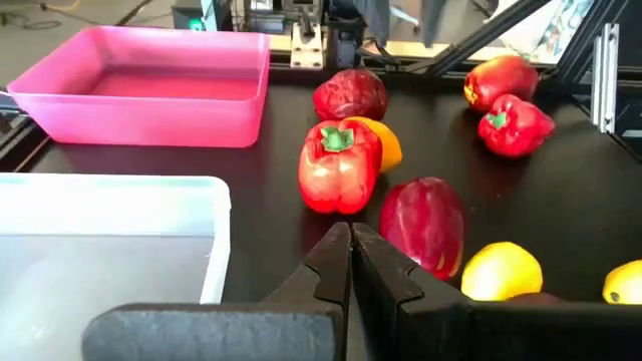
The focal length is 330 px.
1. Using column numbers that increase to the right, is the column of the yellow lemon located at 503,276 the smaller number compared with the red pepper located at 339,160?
No.
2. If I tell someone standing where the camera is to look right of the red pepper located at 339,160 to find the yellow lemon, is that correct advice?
Yes.
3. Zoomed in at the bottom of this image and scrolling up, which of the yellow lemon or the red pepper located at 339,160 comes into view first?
The yellow lemon.
